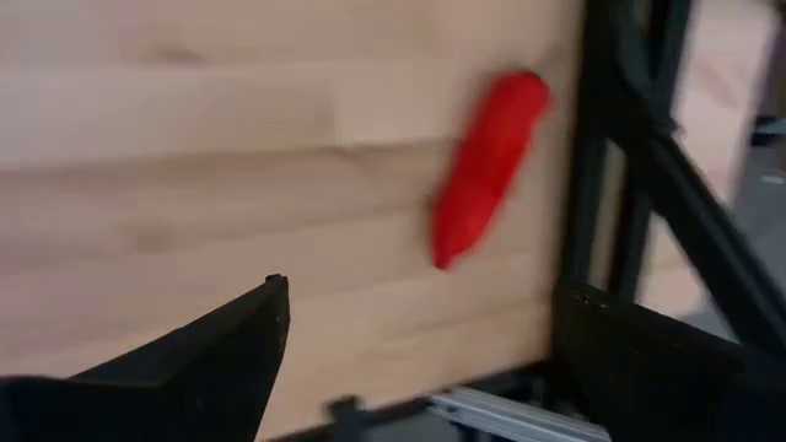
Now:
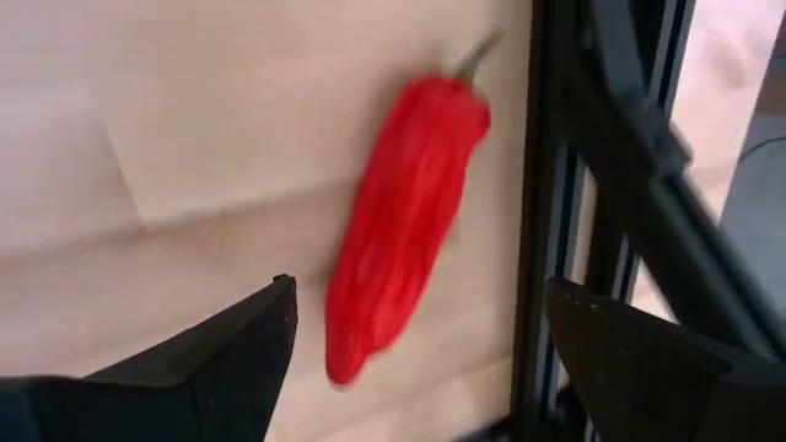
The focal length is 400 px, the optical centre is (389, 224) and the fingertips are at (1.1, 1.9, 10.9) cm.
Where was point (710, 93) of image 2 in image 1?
[706, 103]
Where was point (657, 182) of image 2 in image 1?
[655, 139]
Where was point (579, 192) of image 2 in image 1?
[606, 160]
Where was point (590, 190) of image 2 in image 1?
[617, 160]
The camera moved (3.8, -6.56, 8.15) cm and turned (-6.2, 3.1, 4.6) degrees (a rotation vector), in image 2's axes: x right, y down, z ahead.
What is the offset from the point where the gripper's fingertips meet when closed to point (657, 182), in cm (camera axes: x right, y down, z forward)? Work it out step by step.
Match in image 1: (655, 139)
Lens distortion: small
Without the rotation = (655, 139) rotated by (6.2, -3.1, -4.6) degrees = (623, 76)
Disparity in y = 76 - 182 = -106 px
Pixels from centre = 76 - 224 = -148 px
Depth = (focal length · move down - pixels from centre · move ahead) / disparity = (400 · (-6.56) - (-148) · 8.15) / (-106) = (-2624 - (-1206.2)) / (-106) = -1417.8 / (-106) = 13.4 cm
Right of the camera = (x - centre x) · depth / focal length = (657 - 389) · 13.4 / 400 = 9.0 cm
Down from the camera = (y - centre y) · depth / focal length = (182 - 224) · 13.4 / 400 = -1.4 cm
From the fingertips = (right, down, depth) - fingertips = (9.0, -1.4, 13.4) - (1.1, 1.9, 10.9) = (7.9, -3.3, 2.5) cm
Between the fingers? no
